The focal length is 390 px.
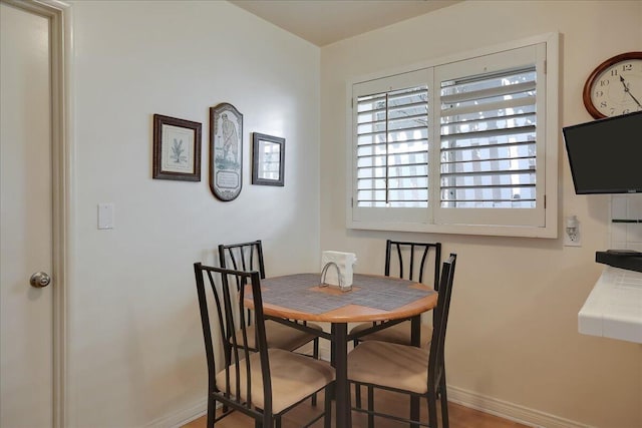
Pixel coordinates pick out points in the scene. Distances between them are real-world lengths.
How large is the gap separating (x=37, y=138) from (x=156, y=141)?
1.72ft

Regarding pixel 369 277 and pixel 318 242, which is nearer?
pixel 369 277

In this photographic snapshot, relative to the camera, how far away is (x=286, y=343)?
2174 mm

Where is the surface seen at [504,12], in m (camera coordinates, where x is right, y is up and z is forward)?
(1.09, 1.20, 2.34)

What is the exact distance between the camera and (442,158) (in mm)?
2549

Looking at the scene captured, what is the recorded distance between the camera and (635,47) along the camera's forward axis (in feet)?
6.41

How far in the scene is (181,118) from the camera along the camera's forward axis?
2219mm

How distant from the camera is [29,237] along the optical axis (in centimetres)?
174

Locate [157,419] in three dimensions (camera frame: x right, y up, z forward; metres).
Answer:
(-0.89, -1.12, 2.13)

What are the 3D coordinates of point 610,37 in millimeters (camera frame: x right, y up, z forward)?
(1489, 909, 2018)

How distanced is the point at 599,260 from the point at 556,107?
2.76 ft

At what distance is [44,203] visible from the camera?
69.9 inches

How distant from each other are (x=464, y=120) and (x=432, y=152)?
0.91 feet

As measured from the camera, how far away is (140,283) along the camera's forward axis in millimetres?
2053

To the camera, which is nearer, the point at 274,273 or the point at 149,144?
the point at 149,144

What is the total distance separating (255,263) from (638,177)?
212cm

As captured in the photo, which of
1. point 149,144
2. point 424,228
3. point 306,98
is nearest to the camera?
point 149,144

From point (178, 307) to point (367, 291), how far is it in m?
1.08

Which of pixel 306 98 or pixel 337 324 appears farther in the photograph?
pixel 306 98

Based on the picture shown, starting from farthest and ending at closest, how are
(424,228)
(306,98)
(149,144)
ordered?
1. (306,98)
2. (424,228)
3. (149,144)

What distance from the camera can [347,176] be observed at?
9.98 ft

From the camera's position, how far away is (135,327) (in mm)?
2033

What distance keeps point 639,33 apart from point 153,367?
302 cm
